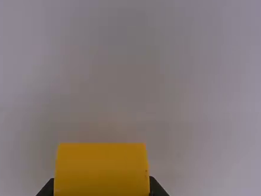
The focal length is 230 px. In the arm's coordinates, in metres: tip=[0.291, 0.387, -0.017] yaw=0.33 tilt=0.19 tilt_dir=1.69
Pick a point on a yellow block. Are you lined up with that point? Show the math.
Yellow block: pixel (101, 176)
Going straight down, the gripper lands at: (101, 190)
Offset right in the picture ≈ 0.000 m
Offset up in the picture ≈ 0.015 m
Picture right, in the arm's axes = (cos(yaw), sin(yaw)) = (cos(0.33), sin(0.33)) = (0.946, 0.324)
Picture up, in the arm's axes = (-sin(yaw), cos(yaw)) = (-0.324, 0.946)
Move = offset right × picture right + offset up × picture up = 0.000 × (0.946, 0.324) + 0.015 × (-0.324, 0.946) = (-0.005, 0.014) m
New position = tip + move = (0.291, 0.387) + (-0.005, 0.014) = (0.286, 0.401) m
Length of the move = √((-0.005)² + 0.014²) = 0.015 m
Lined up (within 0.02 m)? 0.015 < 0.02, so yes
